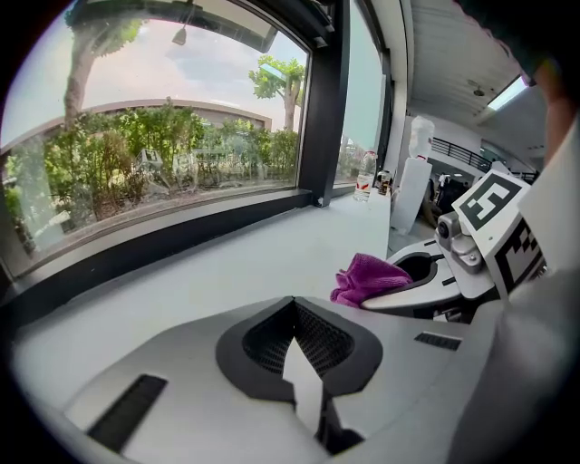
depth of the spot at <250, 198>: 332 mm
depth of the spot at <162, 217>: 196 mm
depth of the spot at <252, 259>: 221 mm
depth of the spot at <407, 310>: 86 mm
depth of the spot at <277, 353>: 75 mm
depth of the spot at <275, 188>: 454 mm
